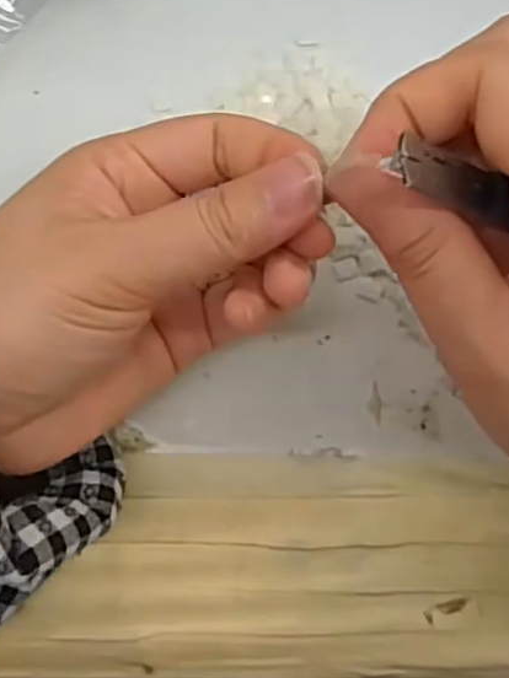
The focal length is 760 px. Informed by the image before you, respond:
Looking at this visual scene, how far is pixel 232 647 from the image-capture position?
0.24 m

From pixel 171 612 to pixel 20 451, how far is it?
76 millimetres

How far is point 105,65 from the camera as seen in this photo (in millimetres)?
247

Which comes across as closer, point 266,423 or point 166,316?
point 166,316

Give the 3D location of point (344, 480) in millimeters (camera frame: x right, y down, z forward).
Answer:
(27, 43, 249)

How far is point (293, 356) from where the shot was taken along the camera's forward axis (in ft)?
0.82

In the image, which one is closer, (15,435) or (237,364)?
(15,435)

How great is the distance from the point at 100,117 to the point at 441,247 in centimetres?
13.6

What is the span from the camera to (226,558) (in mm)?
240

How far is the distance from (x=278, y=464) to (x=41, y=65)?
152 mm

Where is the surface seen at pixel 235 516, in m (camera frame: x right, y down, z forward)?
(-0.006, 0.053, 0.241)

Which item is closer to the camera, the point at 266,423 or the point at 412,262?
the point at 412,262

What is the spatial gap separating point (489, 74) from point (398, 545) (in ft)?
0.48

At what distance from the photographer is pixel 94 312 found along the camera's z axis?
177 mm

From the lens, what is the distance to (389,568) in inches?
9.71

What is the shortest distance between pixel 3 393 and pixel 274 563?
0.338ft

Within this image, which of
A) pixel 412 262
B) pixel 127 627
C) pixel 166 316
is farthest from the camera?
pixel 127 627

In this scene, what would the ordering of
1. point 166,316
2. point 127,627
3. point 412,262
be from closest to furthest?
point 412,262 < point 166,316 < point 127,627

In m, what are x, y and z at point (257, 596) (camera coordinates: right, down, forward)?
(0.000, 0.075, 0.240)

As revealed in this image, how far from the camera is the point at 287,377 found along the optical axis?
0.25 meters

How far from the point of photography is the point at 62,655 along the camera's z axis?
0.24m

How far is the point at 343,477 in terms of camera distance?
249mm

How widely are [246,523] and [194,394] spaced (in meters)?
0.04
